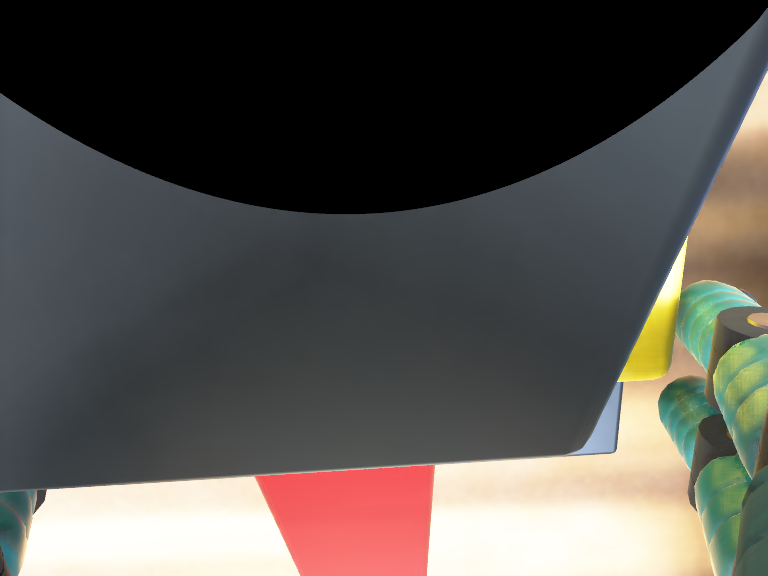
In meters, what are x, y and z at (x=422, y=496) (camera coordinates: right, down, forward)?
(0.007, 0.037, 0.099)

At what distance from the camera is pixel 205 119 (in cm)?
4.4

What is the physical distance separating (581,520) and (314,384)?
26.0cm

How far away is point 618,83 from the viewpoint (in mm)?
29

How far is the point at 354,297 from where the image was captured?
2.3cm

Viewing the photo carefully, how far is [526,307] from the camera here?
0.024m

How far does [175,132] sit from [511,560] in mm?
262

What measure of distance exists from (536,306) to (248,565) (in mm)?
268

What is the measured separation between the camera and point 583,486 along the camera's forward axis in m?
0.244

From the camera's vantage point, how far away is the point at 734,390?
8.7cm

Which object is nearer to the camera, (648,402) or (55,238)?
(55,238)

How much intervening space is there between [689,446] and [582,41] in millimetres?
106

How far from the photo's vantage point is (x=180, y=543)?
24.8cm

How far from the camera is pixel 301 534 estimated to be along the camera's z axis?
0.110 m

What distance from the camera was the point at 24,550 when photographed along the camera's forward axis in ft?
0.285

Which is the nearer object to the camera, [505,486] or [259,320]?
[259,320]

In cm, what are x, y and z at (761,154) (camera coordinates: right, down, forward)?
(13.2, -4.7, 19.9)

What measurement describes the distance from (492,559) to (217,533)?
123 mm

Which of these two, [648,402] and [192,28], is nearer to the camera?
[192,28]

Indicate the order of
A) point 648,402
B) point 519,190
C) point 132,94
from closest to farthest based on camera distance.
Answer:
point 519,190 → point 132,94 → point 648,402

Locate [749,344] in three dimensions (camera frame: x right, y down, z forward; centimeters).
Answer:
(5.9, 0.9, 9.2)

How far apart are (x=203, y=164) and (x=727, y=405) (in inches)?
3.32

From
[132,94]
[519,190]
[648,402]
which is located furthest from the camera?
[648,402]
